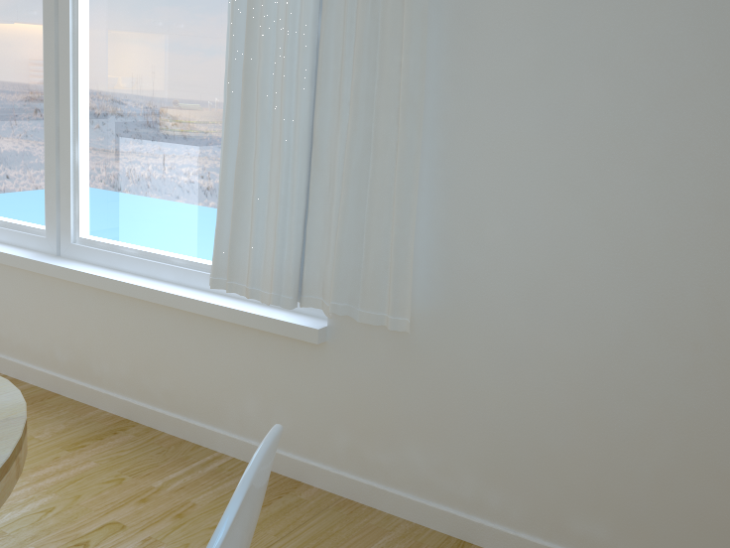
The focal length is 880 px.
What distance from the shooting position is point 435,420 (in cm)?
262

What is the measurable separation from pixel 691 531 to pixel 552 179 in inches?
37.7

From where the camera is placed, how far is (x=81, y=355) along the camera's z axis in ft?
11.3

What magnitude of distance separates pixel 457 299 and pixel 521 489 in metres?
0.56

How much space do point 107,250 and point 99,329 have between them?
0.30 metres

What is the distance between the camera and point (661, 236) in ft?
7.14

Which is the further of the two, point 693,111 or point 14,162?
point 14,162

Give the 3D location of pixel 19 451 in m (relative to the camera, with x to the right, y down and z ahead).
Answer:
(-0.56, 0.29, 1.43)

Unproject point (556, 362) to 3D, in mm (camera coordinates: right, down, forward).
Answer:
(516, 238, 2382)

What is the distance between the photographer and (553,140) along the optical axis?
2.28 metres

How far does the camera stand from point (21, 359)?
3.67 m

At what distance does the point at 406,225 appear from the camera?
2.47 metres

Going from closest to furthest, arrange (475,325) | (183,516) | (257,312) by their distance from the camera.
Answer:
(475,325) < (183,516) < (257,312)

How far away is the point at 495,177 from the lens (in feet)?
7.83

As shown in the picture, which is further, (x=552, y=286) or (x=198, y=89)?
(x=198, y=89)

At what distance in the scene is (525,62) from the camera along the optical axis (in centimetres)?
229

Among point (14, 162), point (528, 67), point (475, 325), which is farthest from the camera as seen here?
point (14, 162)

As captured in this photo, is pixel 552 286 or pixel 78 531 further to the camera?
pixel 78 531

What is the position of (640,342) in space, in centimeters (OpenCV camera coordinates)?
(70, 17, 225)

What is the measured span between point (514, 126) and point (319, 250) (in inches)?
27.5

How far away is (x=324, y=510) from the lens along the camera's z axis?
2.75 m

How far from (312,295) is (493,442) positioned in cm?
68

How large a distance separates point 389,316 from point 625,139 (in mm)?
817
